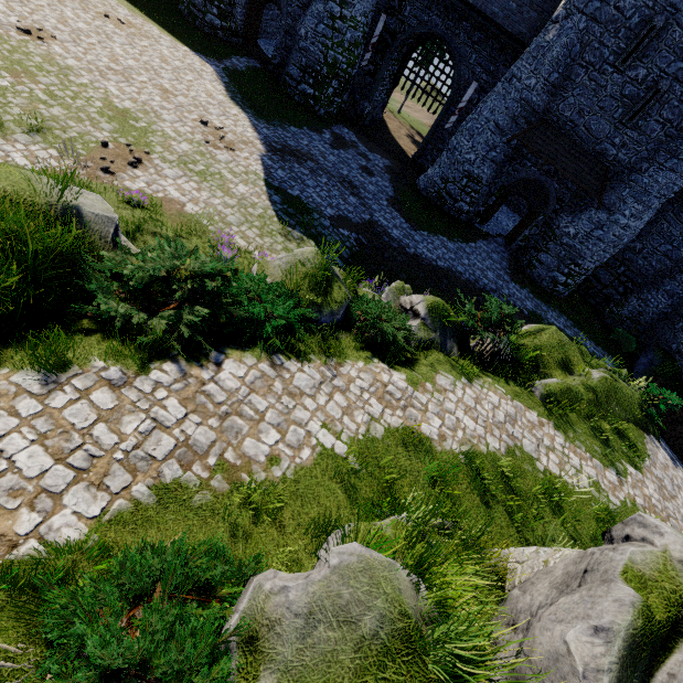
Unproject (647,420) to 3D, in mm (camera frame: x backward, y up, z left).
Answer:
(-12816, -2913, -11184)

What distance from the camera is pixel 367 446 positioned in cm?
675

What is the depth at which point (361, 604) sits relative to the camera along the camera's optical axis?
3.55 metres

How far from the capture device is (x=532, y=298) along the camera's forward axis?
67.4 feet

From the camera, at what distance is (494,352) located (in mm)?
10890

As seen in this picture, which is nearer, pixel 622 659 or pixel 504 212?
pixel 622 659

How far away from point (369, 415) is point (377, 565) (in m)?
3.62

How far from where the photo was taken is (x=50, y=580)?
325 cm

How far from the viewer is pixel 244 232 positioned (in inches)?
486

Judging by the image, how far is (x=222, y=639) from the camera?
10.9ft

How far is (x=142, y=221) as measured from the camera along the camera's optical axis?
10.1m

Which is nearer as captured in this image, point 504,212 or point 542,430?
point 542,430

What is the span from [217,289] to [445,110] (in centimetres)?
2371

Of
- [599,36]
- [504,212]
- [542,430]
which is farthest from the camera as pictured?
[504,212]

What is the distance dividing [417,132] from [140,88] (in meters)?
24.5

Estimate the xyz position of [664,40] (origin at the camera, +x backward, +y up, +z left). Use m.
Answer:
(-15.75, 13.51, -14.51)

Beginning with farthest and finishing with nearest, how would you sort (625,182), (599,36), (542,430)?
1. (625,182)
2. (599,36)
3. (542,430)

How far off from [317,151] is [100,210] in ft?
52.0

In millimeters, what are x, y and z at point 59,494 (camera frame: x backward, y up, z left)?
(-3960, -1713, 3148)

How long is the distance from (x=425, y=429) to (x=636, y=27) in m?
21.5

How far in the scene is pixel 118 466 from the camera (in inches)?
174

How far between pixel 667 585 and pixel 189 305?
23.4 feet

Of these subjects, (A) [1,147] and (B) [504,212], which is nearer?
(A) [1,147]
